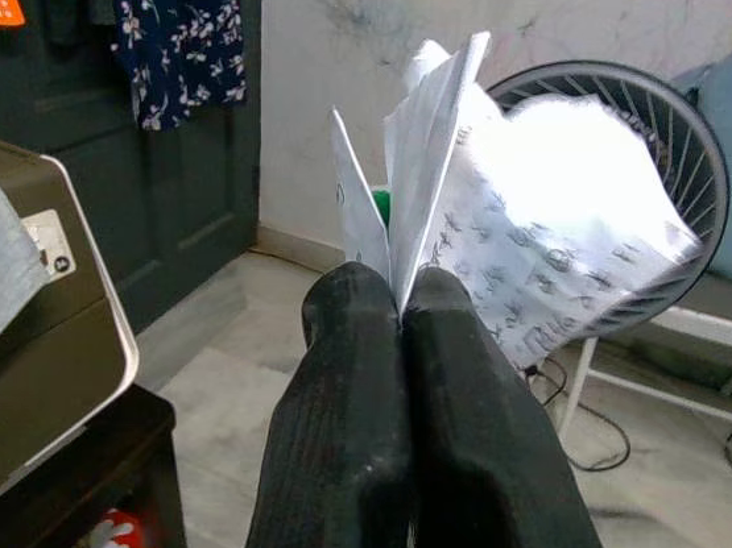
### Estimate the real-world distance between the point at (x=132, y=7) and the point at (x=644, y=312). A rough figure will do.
Best guess: 893 mm.

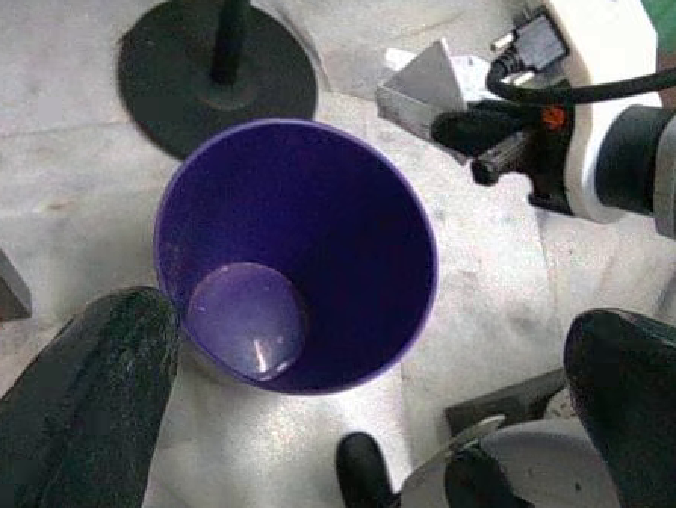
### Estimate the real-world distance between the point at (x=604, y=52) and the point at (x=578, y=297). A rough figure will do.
Best guess: 807 mm.

